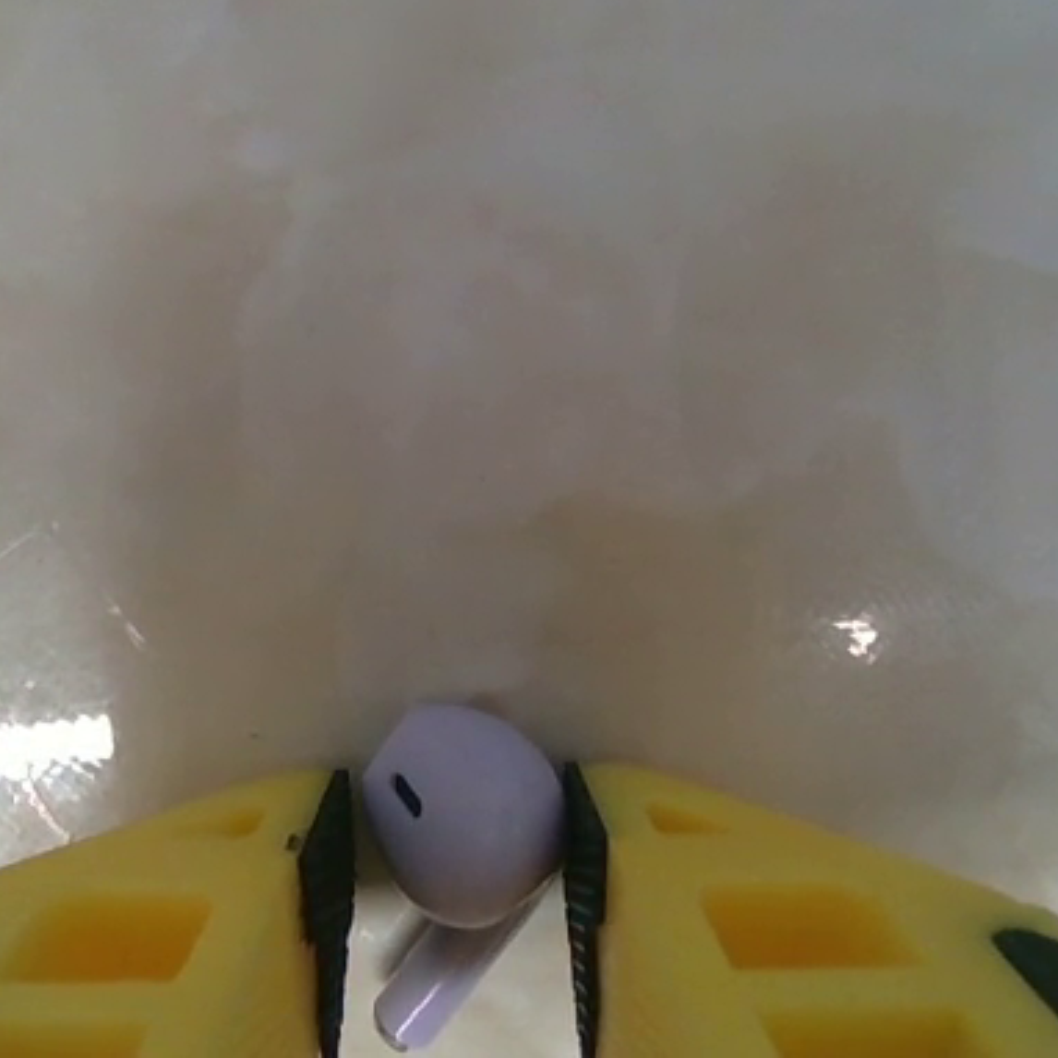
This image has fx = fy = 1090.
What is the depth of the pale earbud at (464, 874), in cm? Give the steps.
True size ~ 1.3 cm
Edge pixels: (398, 878), (556, 870)
Apparent size = sqrt((556 - 398)**2 + (878 - 870)**2) = 158 px
Distance = focal length * true size / apparent size = 1090 * 1.3 / 158 = 9.0 cm
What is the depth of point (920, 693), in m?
0.091
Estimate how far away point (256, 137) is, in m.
0.078
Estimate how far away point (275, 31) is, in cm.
7.6
